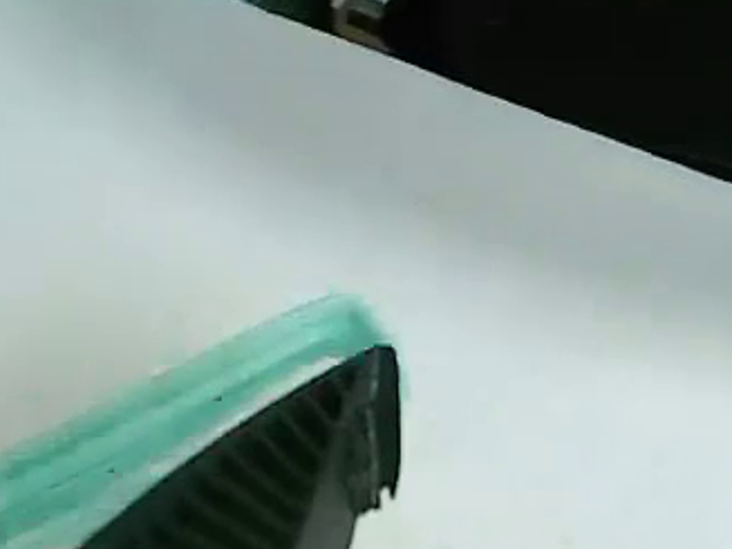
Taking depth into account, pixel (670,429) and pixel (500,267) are 10.5 cm apart.
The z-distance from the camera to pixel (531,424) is 40.7 cm.
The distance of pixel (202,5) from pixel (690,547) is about 38.8 cm.
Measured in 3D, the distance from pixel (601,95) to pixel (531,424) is 23.9 cm.
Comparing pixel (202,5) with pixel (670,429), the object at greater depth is pixel (202,5).
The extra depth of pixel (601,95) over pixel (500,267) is 11.1 cm.
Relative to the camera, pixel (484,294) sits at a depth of 44.7 cm.
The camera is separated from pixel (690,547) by 37.4 cm.
